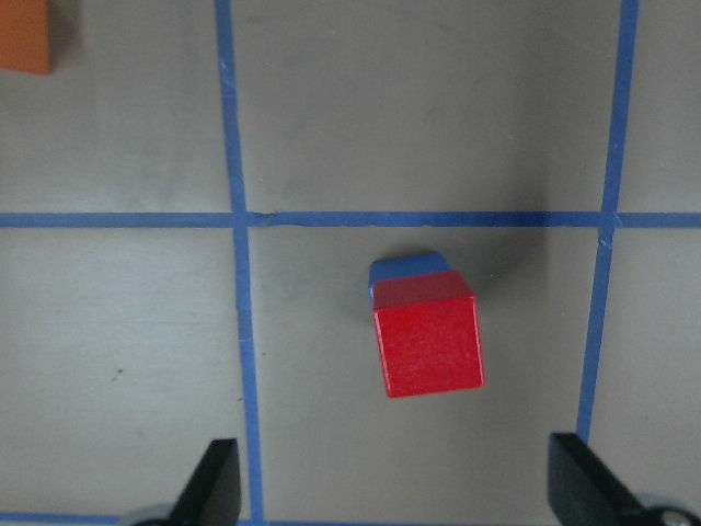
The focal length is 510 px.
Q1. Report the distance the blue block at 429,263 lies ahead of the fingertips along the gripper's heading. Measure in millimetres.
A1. About 154 millimetres.

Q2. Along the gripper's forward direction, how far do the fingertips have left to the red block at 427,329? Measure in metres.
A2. 0.088 metres or so.

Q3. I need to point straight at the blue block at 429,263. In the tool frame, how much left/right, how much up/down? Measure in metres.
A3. It's 0.034 metres right and 0.044 metres up.

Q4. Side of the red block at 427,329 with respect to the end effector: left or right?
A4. Right, as far as I can tell.

